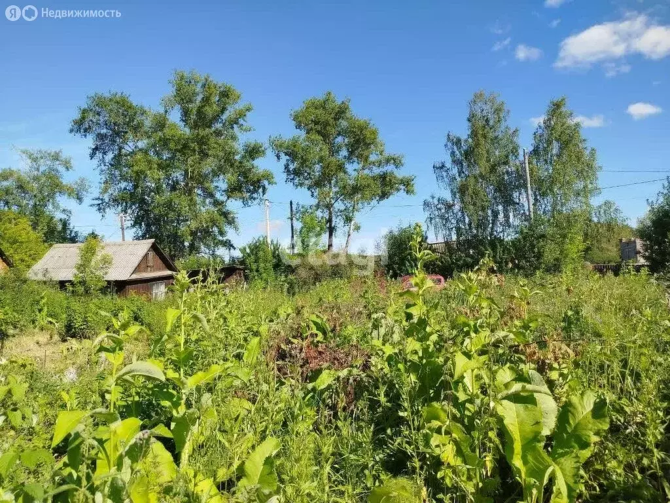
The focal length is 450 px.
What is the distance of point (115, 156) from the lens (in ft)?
111

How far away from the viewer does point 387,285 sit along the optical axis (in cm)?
793

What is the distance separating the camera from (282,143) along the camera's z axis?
30.9m

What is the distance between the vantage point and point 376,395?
9.29 ft

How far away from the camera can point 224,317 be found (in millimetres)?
3932

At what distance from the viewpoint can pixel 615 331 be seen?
3066 millimetres

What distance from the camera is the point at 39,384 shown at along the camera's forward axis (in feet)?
12.7

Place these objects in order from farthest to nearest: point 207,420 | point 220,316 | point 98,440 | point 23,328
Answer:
point 23,328, point 220,316, point 207,420, point 98,440

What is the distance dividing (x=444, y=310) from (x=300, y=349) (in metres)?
1.25

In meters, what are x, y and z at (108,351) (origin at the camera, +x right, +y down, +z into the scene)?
(-1.03, 0.45, 2.02)

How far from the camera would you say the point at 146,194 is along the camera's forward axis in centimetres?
3256

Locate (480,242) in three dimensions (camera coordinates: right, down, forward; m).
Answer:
(8.03, -0.52, 24.61)

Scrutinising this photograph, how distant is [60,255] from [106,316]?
94.3 feet

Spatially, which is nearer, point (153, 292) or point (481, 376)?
point (481, 376)

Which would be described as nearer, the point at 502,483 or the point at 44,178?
the point at 502,483

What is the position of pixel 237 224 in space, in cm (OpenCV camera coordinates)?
(-729, -199, 3344)

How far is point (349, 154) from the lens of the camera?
1273 inches

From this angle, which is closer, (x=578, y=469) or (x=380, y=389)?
(x=578, y=469)

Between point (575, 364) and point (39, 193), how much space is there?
45130mm

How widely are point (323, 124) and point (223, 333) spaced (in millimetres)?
29869

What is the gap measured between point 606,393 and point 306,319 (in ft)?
7.77

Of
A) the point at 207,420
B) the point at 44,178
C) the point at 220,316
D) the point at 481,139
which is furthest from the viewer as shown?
the point at 44,178

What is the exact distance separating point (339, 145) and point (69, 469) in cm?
3167
